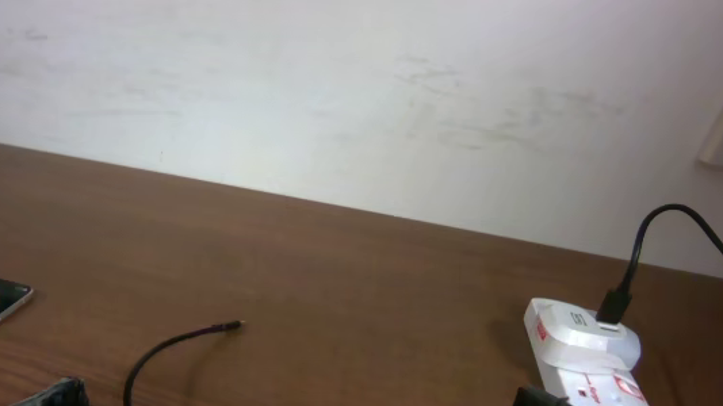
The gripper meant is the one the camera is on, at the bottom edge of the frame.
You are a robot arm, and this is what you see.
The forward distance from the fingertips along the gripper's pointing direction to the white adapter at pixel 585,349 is 0.19 m.
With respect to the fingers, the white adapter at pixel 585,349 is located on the right.
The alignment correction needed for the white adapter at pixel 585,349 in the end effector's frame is 0.21 m to the right and 0.14 m down.
